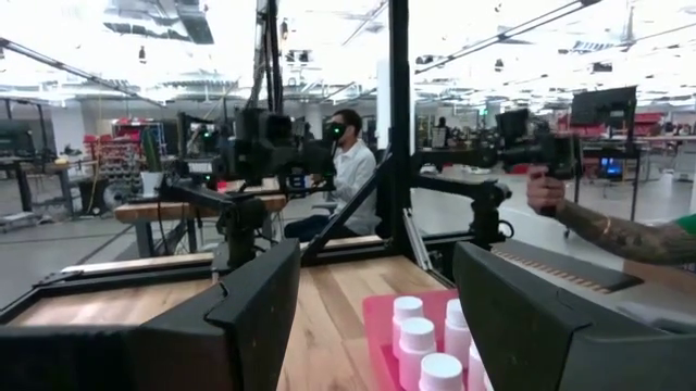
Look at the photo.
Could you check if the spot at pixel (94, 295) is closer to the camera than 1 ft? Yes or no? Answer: no
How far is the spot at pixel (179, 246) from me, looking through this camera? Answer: roughly 6.9 ft
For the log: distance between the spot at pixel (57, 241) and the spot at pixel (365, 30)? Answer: roughly 14.6 ft
